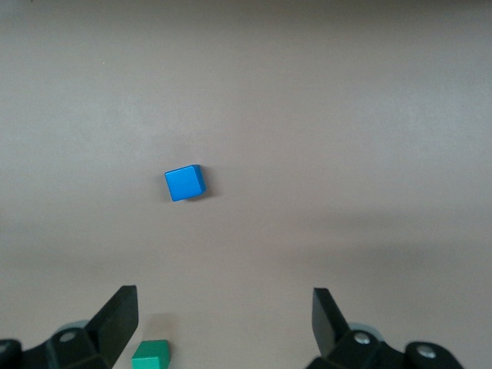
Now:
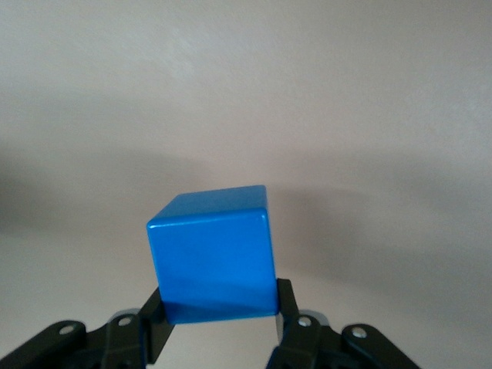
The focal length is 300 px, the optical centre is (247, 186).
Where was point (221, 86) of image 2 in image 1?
[153, 116]
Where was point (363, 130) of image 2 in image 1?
[225, 122]
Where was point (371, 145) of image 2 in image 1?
[231, 128]
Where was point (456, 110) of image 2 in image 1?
[263, 104]
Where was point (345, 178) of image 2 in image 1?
[224, 147]
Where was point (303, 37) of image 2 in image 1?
[187, 87]
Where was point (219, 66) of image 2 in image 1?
[150, 107]
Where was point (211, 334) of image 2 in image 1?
[177, 260]
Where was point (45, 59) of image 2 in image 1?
[58, 121]
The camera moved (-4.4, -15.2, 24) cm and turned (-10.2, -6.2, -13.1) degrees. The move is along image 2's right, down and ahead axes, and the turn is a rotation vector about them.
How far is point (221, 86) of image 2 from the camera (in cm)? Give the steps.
Same point in image 1: (153, 116)
Lens distortion: small
Corrected for the turn = (153, 116) rotated by (10.2, 6.2, 13.1) degrees = (208, 43)
Parallax in y = 43 − 86 = -43 px
Pixels from centre = 43 − 186 = -143 px
Depth = (focal length × move down − pixels from centre × move ahead) / parallax = (300 × (-15.2) − (-143) × 24) / (-43) = (-4560 − (-3432)) / (-43) = -1128 / (-43) = 26.2 cm
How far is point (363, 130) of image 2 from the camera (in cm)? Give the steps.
Same point in image 1: (225, 122)
Lens distortion: small
Corrected for the turn = (225, 122) rotated by (10.2, 6.2, 13.1) degrees = (279, 64)
Parallax in x = 279 − 363 = -84 px
Pixels from centre = 279 − 247 = 32 px
Depth = (focal length × move right − pixels from centre × move ahead) / parallax = (300 × (-4.4) − 32 × 24) / (-84) = (-1320 − 768) / (-84) = -2088 / (-84) = 24.9 cm
